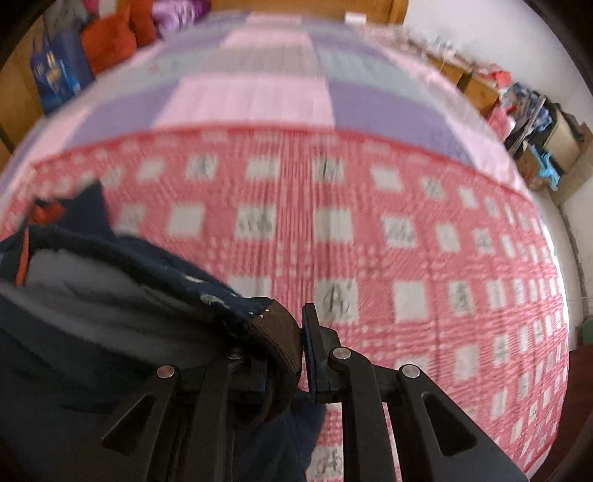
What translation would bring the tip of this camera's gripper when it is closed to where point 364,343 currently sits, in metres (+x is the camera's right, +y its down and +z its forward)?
(0.065, 0.048, 0.061)

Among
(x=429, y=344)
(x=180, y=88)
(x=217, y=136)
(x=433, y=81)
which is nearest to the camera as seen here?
(x=429, y=344)

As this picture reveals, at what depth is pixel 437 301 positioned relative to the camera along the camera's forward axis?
0.695 feet

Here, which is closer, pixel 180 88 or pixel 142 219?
pixel 142 219

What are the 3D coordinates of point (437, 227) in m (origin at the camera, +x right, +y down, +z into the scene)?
(0.190, -0.030, 0.252)

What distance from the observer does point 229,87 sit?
0.357 m

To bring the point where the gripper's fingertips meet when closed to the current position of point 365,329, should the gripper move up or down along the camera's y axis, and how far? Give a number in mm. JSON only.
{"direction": "down", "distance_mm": 36}

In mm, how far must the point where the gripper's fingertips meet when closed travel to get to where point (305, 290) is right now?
79

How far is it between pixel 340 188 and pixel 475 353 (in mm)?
267

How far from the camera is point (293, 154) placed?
27.9cm

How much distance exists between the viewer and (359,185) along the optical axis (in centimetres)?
26.5

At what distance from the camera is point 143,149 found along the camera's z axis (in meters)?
0.276

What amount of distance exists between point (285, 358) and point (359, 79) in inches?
23.15

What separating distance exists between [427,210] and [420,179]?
0.057 metres

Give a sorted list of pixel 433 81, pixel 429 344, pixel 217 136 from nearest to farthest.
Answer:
pixel 429 344, pixel 217 136, pixel 433 81

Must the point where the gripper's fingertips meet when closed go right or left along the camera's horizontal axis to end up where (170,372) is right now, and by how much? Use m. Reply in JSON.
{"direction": "left", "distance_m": 0.043}

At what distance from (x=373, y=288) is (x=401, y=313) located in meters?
0.040

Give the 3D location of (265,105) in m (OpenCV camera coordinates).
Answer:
(-0.044, -0.245, 0.328)

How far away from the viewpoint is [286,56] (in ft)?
1.486

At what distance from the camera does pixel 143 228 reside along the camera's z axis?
0.219m

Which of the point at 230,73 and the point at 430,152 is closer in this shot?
the point at 430,152

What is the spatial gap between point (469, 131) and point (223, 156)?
1.993 feet

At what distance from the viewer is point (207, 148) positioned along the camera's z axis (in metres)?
0.276

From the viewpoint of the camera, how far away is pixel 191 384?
6.4 centimetres

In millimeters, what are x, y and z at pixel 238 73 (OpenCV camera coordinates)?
(-118, -399, 389)

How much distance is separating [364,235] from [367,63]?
62.4 centimetres
